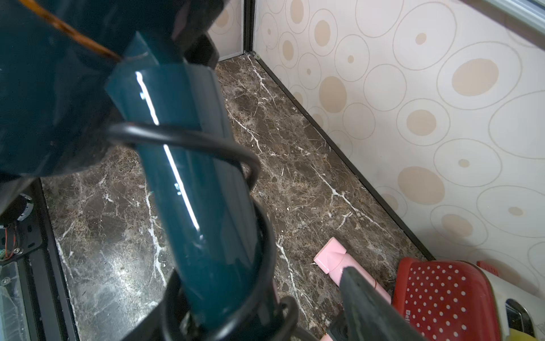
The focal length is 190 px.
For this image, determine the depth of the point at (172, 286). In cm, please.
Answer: ~7.6 centimeters
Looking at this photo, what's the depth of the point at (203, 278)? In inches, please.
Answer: ~2.5 inches
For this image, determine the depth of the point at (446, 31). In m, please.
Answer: ~0.333 meters
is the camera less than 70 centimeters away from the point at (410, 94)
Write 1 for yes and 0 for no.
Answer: 1
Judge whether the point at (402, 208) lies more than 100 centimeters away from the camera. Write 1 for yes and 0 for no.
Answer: 0
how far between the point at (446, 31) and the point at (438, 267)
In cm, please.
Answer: ~41.3 centimeters
